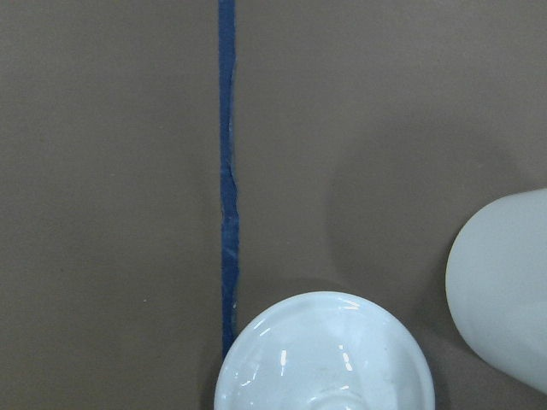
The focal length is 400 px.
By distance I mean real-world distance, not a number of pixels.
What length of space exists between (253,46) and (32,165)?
0.135 metres

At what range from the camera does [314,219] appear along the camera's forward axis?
0.703 feet

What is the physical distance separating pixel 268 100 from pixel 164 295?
119 millimetres

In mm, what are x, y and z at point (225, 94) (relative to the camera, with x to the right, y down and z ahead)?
(-27, -62, 218)

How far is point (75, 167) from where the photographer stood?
210 millimetres

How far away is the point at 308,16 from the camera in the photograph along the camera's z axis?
0.224 metres

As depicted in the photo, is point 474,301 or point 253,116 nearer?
point 474,301

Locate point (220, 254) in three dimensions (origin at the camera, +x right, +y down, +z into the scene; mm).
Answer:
(-28, 25, 210)

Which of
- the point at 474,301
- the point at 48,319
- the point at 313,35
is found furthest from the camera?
the point at 313,35

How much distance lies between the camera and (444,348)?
212 millimetres

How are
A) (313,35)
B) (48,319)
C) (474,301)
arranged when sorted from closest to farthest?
(474,301), (48,319), (313,35)

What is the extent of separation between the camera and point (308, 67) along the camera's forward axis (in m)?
0.221

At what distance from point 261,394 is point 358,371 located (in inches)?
1.94

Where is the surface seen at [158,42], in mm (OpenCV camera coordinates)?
(-63, -91, 218)

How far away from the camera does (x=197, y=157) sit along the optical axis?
0.701ft

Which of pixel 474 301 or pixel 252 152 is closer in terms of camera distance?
pixel 474 301

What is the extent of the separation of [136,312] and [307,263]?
0.092 m

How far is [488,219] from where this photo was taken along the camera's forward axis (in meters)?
0.196

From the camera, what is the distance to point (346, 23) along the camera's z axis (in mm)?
225

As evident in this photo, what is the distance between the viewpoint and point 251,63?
0.220 metres

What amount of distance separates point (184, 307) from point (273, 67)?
5.45 inches

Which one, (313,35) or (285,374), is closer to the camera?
(285,374)

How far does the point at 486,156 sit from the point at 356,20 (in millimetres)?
106
